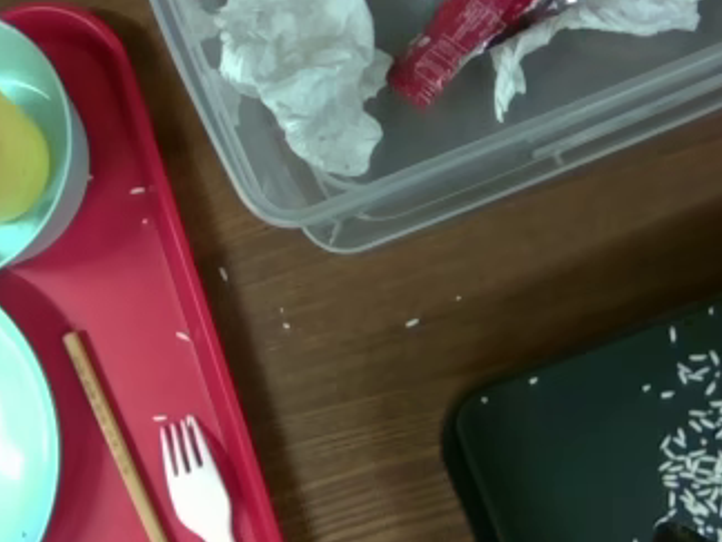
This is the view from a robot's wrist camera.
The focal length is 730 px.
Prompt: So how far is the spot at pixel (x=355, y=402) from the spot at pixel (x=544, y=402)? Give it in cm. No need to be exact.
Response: 8 cm

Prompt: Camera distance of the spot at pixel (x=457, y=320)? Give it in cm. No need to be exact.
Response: 33 cm

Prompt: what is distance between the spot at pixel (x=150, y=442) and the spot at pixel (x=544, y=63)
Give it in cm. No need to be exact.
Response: 25 cm

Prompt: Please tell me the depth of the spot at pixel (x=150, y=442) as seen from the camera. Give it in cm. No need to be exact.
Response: 33 cm

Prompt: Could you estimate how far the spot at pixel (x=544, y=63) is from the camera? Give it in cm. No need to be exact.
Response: 33 cm

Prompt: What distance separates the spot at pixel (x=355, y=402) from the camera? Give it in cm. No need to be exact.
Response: 33 cm

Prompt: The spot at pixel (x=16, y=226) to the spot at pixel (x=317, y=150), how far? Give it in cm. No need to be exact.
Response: 14 cm

